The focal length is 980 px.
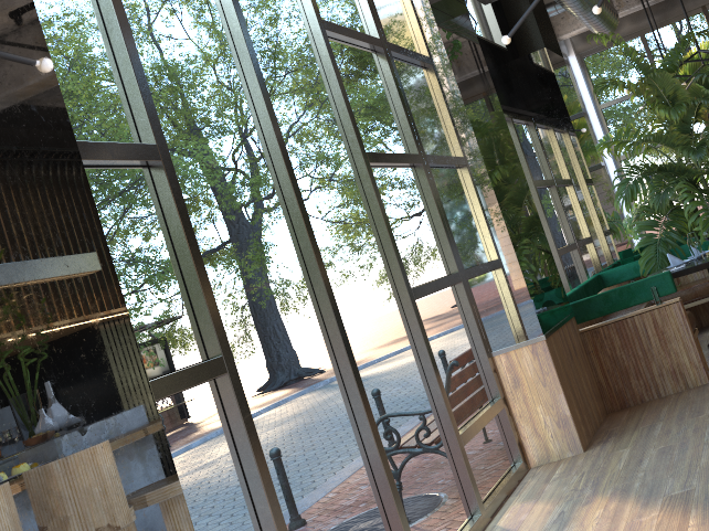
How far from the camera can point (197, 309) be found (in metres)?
3.75

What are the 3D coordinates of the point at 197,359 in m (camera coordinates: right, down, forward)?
(-0.55, 0.33, 3.69)

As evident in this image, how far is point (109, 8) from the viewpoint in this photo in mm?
3790

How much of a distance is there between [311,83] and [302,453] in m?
2.13

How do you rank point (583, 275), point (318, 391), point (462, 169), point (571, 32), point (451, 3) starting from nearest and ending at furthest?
point (318, 391) < point (462, 169) < point (451, 3) < point (583, 275) < point (571, 32)

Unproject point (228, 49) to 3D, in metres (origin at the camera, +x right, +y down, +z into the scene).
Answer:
(-0.58, -1.00, 4.62)

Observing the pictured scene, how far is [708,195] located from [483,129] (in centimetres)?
456

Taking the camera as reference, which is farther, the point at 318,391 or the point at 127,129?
the point at 318,391

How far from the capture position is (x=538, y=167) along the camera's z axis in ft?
32.5

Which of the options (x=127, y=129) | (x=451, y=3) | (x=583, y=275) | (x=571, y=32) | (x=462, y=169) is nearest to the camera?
(x=127, y=129)

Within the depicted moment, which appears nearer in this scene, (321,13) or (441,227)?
(321,13)

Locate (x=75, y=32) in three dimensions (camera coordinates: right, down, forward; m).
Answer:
(-0.98, -0.83, 3.63)

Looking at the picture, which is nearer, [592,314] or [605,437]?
[605,437]

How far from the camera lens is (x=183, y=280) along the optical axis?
3.76m

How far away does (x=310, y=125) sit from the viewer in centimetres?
518

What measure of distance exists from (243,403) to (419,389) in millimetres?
1787

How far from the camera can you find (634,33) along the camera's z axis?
1362cm

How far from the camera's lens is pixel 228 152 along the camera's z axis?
4.33 m

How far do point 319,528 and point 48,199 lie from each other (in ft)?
6.65

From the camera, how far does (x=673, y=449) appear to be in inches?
215

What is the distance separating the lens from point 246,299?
411cm

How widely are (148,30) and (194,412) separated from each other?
61.0 inches

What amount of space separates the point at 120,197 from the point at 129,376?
1.11 m
